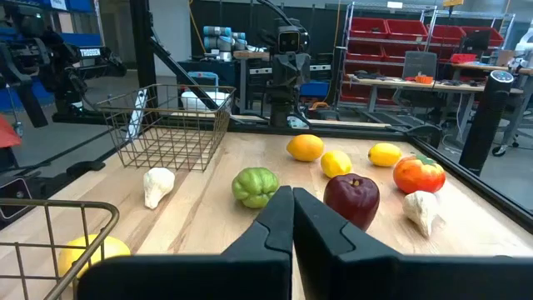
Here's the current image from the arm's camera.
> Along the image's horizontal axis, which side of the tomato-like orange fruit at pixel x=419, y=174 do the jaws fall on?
Left
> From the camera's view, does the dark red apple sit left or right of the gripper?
Right
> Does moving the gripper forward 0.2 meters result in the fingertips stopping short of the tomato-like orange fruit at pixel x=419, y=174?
Yep
